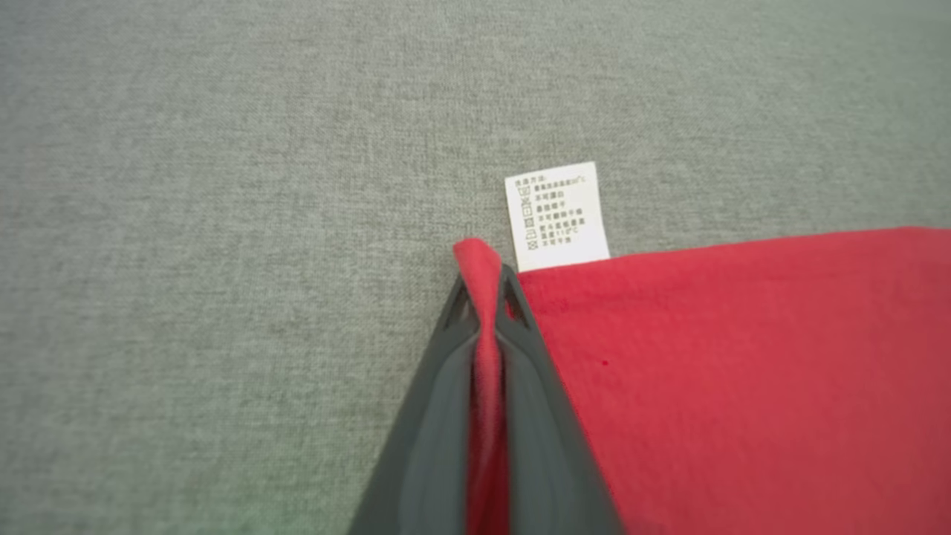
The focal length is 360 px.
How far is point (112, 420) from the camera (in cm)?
7.4
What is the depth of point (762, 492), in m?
0.078
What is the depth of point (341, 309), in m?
0.086
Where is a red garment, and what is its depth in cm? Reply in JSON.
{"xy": [751, 355], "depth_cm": 9.1}
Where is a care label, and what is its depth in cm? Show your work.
Position in the image: (559, 238)
Endpoints: (549, 169), (564, 264)
Apparent size = sqrt((564 - 549)**2 + (264 - 169)**2) = 96 px
Real size ~ 2.8 cm
Distance = focal length * real size / apparent size = 360 * 2.8 / 96 = 10.5 cm
